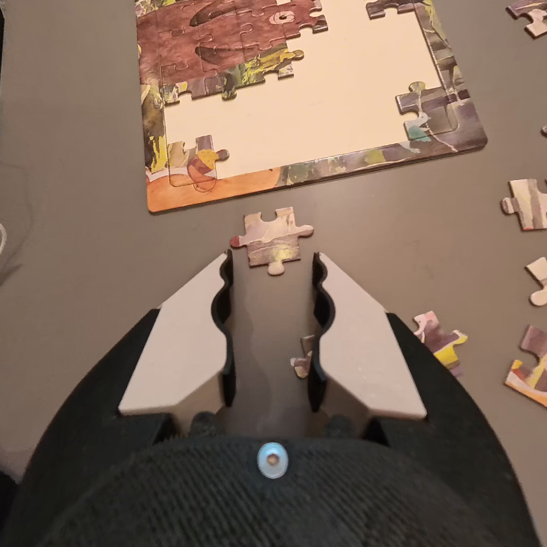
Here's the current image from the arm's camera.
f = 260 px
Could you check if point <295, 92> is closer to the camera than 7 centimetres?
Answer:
no
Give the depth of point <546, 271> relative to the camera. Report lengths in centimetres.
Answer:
14.2 centimetres
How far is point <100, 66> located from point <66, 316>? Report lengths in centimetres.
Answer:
19.0 centimetres
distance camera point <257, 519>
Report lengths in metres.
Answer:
0.042 metres
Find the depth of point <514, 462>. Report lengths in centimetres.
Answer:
12.3 centimetres
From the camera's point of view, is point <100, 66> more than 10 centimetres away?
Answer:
yes
